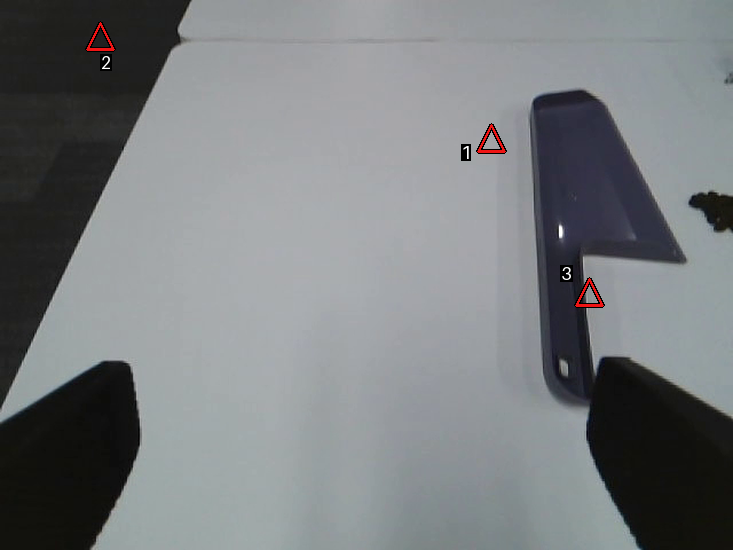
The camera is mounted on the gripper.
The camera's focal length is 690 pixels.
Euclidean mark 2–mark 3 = 168.8 centimetres
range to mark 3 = 41.9 centimetres
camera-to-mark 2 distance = 177.6 centimetres
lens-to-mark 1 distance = 51.4 centimetres
